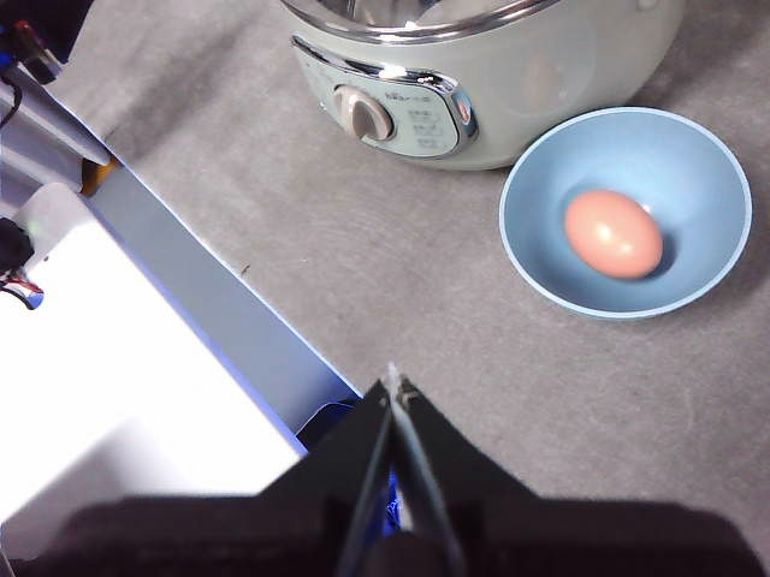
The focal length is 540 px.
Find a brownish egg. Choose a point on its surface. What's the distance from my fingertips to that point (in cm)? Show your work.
Where the fingertips would meet: at (394, 391), depth ~ 13.4 cm
Brownish egg: at (614, 233), depth ~ 29.8 cm
Forward = object depth - fingertip depth = 29.8 - 13.4 = 16.4 cm
Right of the fingertips ~ 12.0 cm
Down from the fingertips ~ -5.5 cm
Straight-line distance = sqrt(forward**2 + right**2 + down**2) = sqrt(16.4**2 + 12.0**2 + (-5.5)**2) = 21.1 cm
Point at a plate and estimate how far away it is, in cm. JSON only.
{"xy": [535, 248], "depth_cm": 32.0}
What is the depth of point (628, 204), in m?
0.301
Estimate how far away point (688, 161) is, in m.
0.299
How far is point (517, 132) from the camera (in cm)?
31.7
